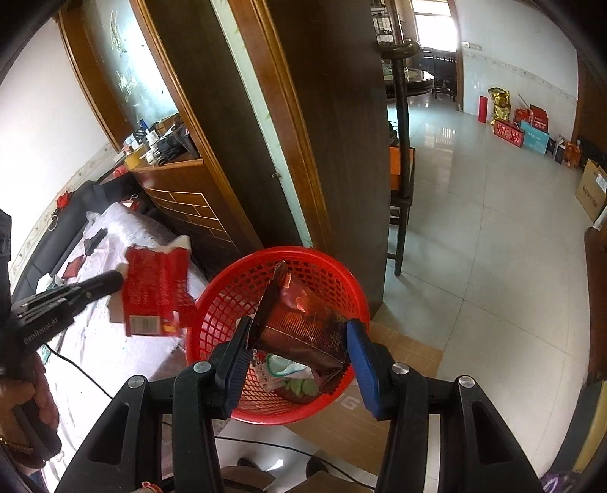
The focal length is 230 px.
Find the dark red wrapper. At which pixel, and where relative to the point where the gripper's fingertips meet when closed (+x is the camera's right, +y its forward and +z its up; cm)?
(304, 326), offset (0.1, -1.9, 0.5)

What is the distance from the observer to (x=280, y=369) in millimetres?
266

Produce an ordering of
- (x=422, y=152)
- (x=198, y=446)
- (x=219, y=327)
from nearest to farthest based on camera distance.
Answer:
(x=198, y=446)
(x=219, y=327)
(x=422, y=152)

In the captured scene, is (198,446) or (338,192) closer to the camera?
(198,446)

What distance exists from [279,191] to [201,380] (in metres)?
0.589

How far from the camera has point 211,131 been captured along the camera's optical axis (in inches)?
15.17

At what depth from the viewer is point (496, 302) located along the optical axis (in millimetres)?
843

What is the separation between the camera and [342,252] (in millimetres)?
444

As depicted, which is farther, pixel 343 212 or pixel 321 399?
pixel 343 212

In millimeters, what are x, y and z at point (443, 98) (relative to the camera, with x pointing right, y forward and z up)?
(2430, 2628, 2759)

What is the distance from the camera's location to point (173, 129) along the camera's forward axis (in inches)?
21.39

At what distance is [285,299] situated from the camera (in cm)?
11.4

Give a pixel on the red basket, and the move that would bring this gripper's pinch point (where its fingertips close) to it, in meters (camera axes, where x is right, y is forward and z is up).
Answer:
(228, 292), offset (-0.097, 0.175, -0.004)

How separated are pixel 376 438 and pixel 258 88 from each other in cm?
65.6

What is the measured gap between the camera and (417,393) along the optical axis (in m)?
0.061

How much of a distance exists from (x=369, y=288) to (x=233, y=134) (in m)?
0.601

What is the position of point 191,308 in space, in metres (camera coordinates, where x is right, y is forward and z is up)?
(-0.091, 0.180, -0.039)

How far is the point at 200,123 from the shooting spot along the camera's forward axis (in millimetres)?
359

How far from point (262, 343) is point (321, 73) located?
11.63 inches
